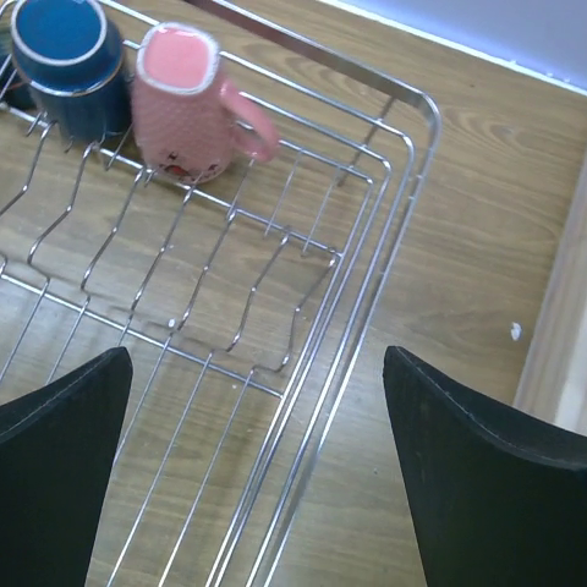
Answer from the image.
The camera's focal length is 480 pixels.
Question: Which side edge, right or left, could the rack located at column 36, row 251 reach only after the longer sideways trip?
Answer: Right

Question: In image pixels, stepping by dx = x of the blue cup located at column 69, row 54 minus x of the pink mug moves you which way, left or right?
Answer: Left

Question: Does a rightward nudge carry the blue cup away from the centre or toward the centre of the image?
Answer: Toward the centre

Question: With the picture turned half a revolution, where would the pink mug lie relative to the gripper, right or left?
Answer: Right

